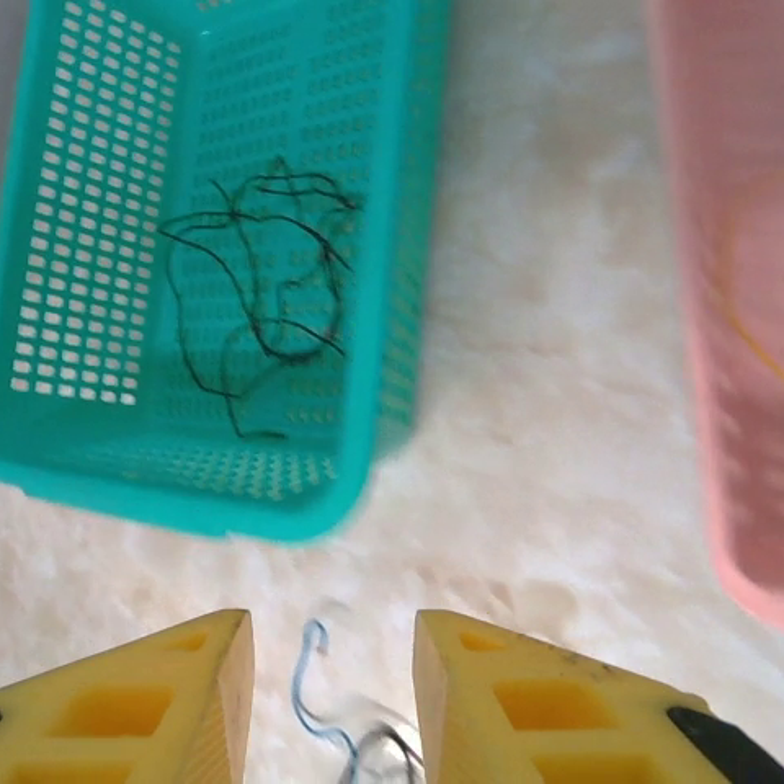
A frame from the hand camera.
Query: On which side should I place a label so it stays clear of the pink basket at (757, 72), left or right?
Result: left
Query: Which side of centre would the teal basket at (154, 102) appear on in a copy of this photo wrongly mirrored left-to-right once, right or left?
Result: right
